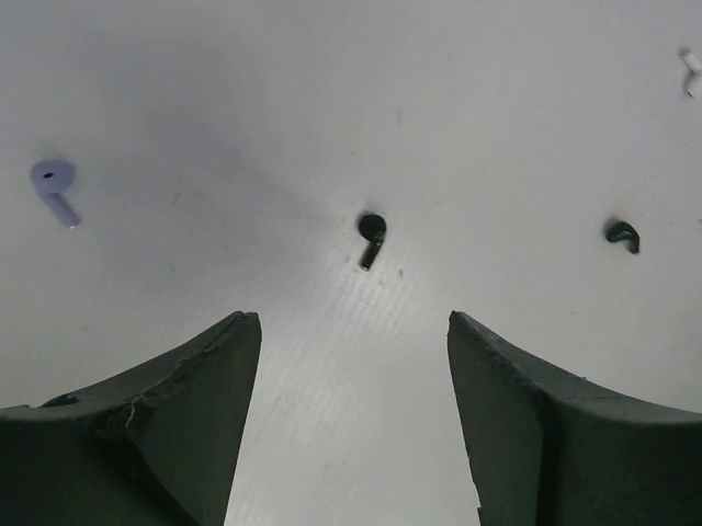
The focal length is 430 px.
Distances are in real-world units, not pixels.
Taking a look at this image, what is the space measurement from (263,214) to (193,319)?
0.227 feet

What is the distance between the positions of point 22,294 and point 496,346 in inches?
8.83

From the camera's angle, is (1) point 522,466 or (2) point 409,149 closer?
(1) point 522,466

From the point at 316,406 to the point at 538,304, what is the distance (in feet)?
0.536

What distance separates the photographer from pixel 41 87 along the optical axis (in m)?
0.195

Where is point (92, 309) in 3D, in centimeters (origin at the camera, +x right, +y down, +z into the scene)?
(-13.4, 2.2, 22.0)

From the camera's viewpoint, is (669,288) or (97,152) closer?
(97,152)

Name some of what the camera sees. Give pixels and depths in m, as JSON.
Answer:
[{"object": "black earbud", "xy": [371, 229], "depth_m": 0.244}, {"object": "purple earbud", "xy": [54, 180], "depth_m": 0.203}]

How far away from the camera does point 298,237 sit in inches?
9.47

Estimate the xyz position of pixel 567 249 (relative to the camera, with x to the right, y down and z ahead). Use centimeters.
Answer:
(14.7, -1.2, 29.0)

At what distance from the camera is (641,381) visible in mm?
335

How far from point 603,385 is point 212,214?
12.09 inches

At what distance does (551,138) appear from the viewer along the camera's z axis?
270 millimetres

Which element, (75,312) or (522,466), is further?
(75,312)

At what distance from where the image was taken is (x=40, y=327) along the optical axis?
0.215m

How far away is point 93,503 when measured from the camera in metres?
0.061

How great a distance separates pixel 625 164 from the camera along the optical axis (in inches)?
11.37

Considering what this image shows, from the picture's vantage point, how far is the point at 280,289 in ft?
0.800
